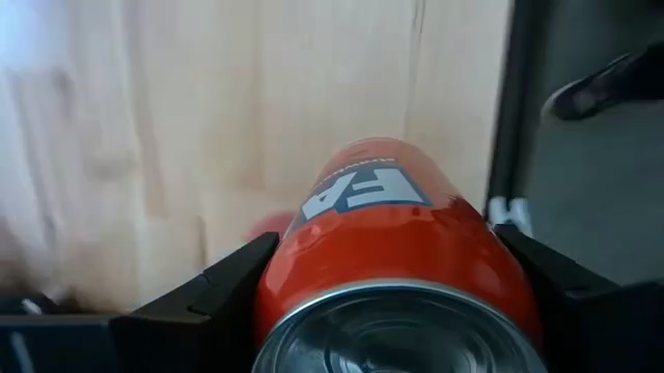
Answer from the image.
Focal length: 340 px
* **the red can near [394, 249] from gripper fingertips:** 0.054 m.
